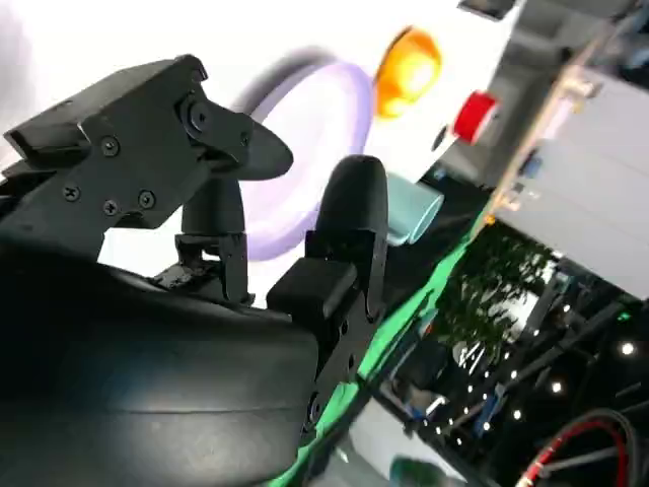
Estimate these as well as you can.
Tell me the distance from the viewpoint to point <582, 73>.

Somewhere near 72.0 inches.

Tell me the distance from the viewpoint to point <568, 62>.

Somewhere near 66.7 inches.

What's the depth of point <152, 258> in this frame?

Maybe 11.3 inches.

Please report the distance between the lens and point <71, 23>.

It's about 6.5 inches away.

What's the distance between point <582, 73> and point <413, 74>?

75.2 inches or so.

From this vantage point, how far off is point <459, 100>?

Its depth is about 29.0 inches.

